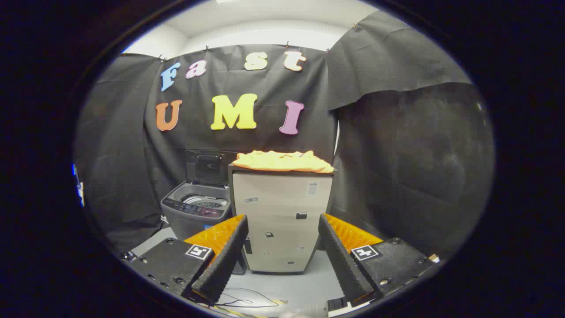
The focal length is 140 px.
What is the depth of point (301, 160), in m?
0.582
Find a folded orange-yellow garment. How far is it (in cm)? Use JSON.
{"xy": [282, 161], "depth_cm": 55.1}
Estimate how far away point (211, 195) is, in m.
0.784
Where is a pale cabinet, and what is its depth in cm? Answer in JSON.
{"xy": [280, 216], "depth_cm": 55.2}
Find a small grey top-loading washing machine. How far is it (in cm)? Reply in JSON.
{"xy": [196, 212], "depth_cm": 53.6}
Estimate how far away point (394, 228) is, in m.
0.491
